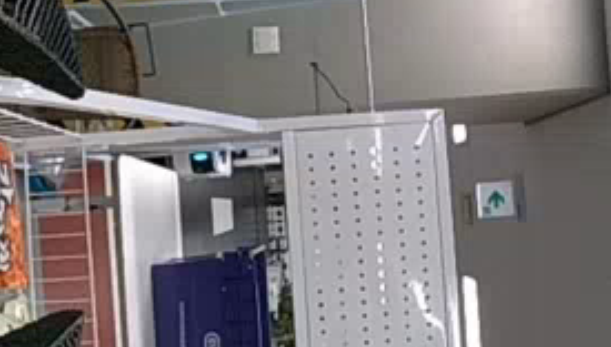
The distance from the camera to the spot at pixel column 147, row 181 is 1.50 meters.
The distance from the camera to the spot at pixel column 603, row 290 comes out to 2.37 meters.
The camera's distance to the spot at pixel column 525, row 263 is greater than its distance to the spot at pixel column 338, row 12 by 0.83 meters.
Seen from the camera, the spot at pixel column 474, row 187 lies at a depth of 3.25 meters.
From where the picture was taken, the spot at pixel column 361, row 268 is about 0.55 meters away.
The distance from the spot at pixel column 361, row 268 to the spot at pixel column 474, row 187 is 2.90 meters.
